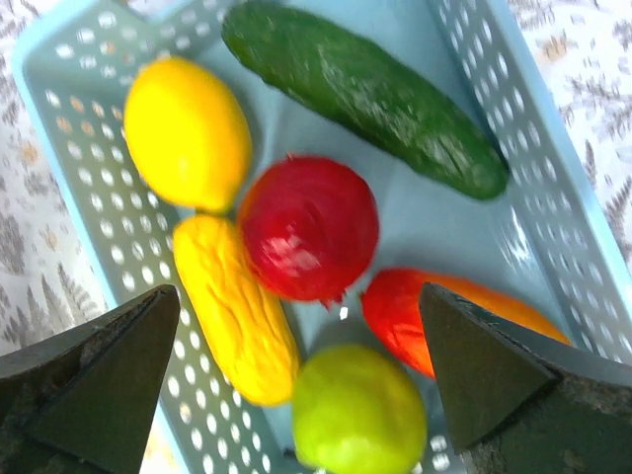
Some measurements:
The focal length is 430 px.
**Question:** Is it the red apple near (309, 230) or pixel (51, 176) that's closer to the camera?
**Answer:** red apple near (309, 230)

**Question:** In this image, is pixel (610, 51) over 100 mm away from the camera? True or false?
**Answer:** True.

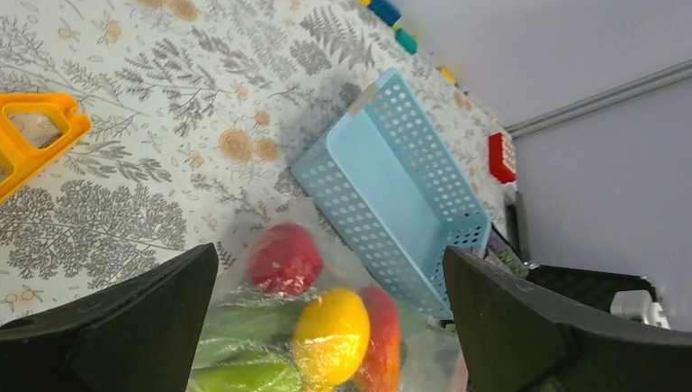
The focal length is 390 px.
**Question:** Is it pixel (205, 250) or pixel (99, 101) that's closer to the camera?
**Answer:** pixel (205, 250)

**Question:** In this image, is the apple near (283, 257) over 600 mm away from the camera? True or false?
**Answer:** False.

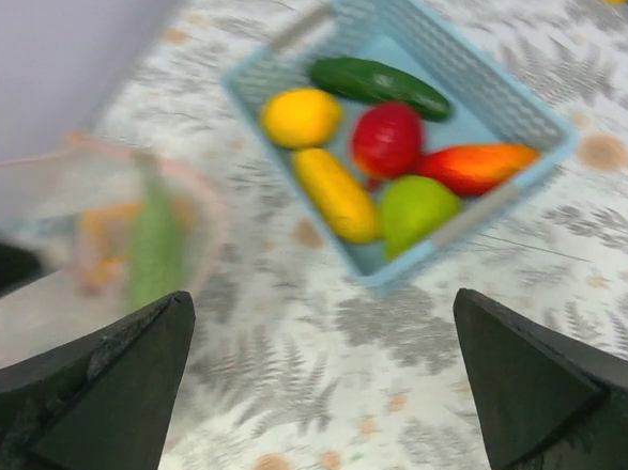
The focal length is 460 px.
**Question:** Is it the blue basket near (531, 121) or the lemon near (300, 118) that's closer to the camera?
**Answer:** blue basket

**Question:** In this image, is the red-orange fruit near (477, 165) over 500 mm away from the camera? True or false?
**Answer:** False.

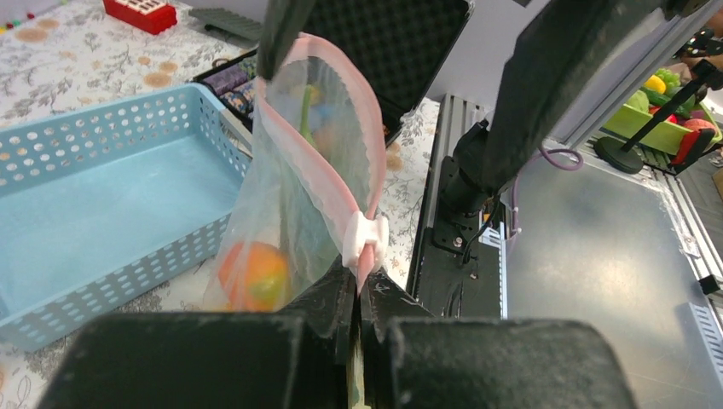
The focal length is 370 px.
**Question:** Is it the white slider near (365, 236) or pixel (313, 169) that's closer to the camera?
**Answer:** white slider near (365, 236)

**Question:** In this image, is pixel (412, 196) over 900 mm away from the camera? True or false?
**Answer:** False.

